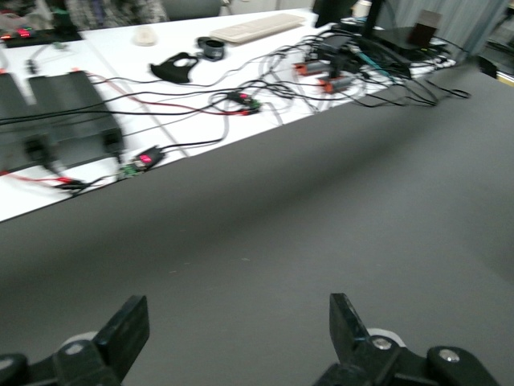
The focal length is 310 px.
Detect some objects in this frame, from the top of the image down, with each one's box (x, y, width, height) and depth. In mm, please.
1. black monitor stand: [361, 0, 70, 60]; 1125 mm
2. white keyboard: [210, 14, 95, 30]; 1129 mm
3. white computer mouse: [133, 25, 24, 22]; 964 mm
4. black face mask: [150, 52, 48, 32]; 830 mm

